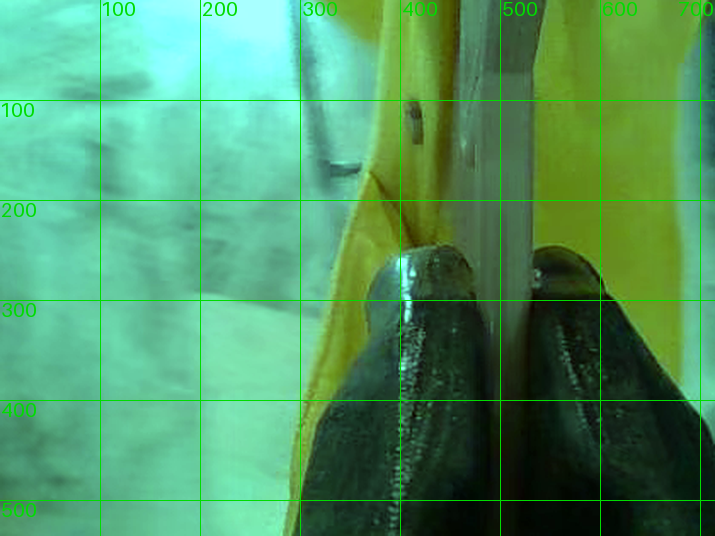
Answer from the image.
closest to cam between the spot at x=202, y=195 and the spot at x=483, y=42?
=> spot at x=483, y=42
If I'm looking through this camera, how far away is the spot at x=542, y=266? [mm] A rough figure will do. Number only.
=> 80
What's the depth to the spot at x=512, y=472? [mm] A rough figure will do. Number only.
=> 70
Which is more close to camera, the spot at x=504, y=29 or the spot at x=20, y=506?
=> spot at x=504, y=29
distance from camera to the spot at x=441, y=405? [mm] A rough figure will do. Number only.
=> 63
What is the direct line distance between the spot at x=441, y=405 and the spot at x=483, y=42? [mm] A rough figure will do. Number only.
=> 40
